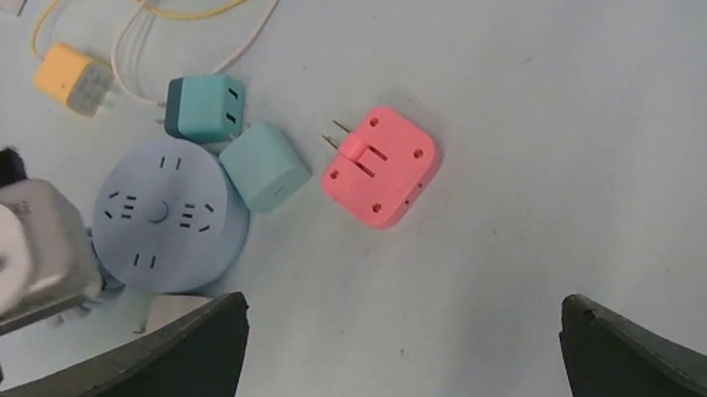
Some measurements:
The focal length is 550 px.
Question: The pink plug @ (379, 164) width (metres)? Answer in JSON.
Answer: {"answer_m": 0.058}

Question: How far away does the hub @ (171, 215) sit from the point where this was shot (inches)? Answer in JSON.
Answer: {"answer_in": 13.5}

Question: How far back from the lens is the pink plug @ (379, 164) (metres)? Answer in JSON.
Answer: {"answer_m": 0.321}

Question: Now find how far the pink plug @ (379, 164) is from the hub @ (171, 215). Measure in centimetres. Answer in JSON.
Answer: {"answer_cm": 13.8}

